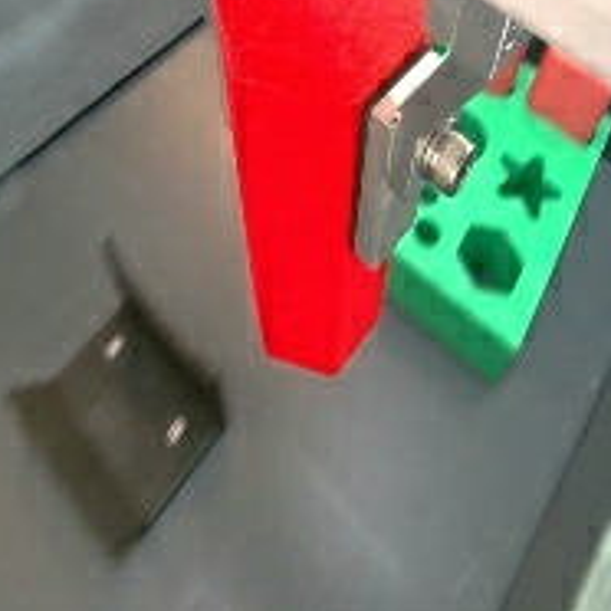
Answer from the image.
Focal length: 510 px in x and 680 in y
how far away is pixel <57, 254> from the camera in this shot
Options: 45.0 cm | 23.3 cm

45.0 cm

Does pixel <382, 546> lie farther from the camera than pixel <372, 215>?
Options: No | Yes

Yes

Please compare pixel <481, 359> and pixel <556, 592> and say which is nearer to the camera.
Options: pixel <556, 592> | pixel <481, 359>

pixel <556, 592>

